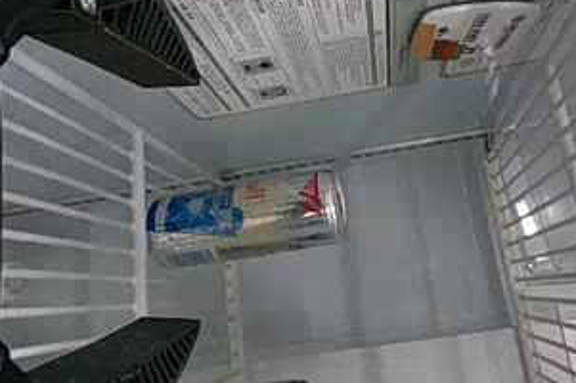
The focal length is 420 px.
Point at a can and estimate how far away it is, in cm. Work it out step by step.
Position in the image: (257, 217)
Edges: (150, 235), (343, 203)
Size in the image = sqrt((343 - 150)^2 + (235 - 203)^2) = 196 px
Actual size: about 13.1 cm
Distance = focal length * actual size / size in the image = 420 * 13.1 / 196 = 28.1 cm
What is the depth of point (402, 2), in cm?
21.4
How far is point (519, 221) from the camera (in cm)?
35.3
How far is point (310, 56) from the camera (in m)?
0.249
